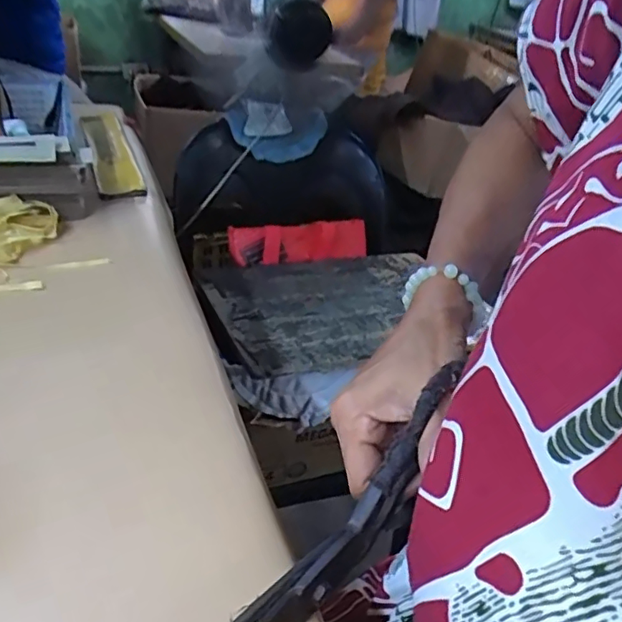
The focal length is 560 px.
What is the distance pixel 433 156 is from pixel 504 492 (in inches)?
69.04

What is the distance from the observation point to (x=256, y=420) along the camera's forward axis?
63.7cm

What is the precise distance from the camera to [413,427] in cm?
25.5

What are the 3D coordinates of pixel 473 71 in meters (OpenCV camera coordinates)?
(0.609, -0.900, 2.104)

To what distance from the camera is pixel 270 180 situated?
3.196ft

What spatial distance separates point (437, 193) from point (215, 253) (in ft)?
2.520

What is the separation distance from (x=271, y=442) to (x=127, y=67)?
212.5cm

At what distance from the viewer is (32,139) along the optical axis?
483 millimetres

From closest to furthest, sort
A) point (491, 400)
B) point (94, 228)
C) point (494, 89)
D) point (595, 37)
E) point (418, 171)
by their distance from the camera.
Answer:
point (491, 400)
point (595, 37)
point (94, 228)
point (418, 171)
point (494, 89)

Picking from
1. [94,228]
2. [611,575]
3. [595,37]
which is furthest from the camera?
[94,228]

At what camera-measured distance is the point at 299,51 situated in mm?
721

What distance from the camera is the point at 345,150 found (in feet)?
3.384

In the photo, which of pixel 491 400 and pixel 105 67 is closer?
pixel 491 400

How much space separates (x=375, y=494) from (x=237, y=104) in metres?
0.786

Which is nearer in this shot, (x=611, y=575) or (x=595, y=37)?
(x=611, y=575)

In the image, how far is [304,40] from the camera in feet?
2.366

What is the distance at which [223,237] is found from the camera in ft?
5.473

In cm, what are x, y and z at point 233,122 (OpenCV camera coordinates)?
(-12.5, -30.4, 90.6)

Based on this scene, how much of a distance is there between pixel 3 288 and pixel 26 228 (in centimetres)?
7.9

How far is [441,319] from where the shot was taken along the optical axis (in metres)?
0.292

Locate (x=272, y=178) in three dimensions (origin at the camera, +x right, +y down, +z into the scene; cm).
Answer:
(-6.7, -23.1, 97.2)

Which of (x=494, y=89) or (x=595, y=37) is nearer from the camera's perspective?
(x=595, y=37)
